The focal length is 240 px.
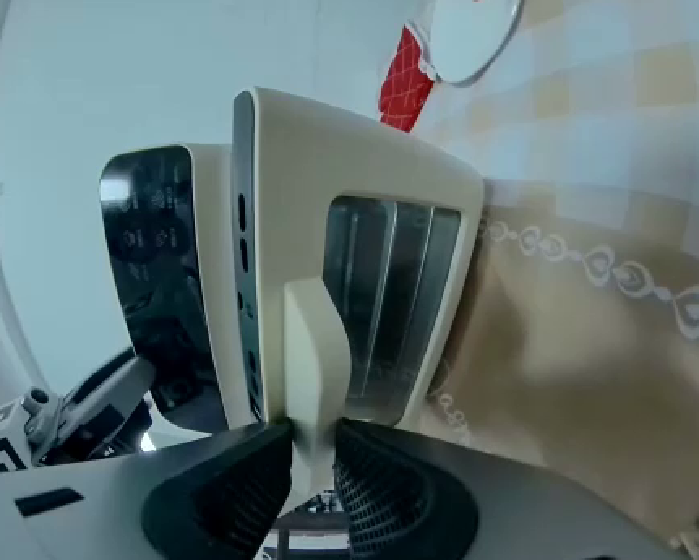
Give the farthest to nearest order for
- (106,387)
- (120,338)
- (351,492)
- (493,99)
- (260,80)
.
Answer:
(120,338) → (260,80) → (493,99) → (106,387) → (351,492)

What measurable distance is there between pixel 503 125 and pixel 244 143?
178 mm

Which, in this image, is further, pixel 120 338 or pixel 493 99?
pixel 120 338

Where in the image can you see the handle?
[313, 364]

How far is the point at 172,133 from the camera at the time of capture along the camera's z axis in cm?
43.9

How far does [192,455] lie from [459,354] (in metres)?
0.199

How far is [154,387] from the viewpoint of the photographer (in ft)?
0.538

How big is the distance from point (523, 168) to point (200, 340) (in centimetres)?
25.1

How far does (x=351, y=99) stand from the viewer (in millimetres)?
472

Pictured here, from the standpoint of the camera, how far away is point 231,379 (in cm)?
16.3

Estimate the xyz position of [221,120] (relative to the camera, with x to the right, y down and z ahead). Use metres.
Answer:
(-0.271, -0.360, 0.452)

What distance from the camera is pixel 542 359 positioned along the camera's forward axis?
12.0 centimetres

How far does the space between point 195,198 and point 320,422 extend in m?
0.136

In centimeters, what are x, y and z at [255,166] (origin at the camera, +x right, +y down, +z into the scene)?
(-3.1, -3.9, 7.5)

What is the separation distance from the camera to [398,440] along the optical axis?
0.076m

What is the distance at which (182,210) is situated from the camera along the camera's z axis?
124 mm

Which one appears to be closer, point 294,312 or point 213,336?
point 294,312

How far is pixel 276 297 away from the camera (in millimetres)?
92
